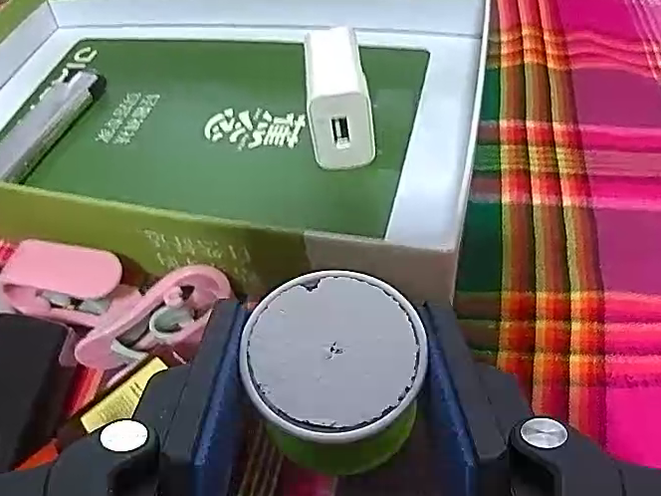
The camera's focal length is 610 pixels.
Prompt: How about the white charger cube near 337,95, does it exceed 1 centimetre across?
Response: Yep.

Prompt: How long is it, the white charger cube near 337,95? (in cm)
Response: Approximately 5.1 centimetres.

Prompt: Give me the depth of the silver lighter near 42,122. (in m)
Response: Approximately 0.245 metres.

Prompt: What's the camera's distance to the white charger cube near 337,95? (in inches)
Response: Approximately 7.7 inches.

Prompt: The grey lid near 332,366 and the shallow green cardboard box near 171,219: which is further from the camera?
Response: The shallow green cardboard box.

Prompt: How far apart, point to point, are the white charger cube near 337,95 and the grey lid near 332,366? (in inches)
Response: Approximately 4.2 inches.

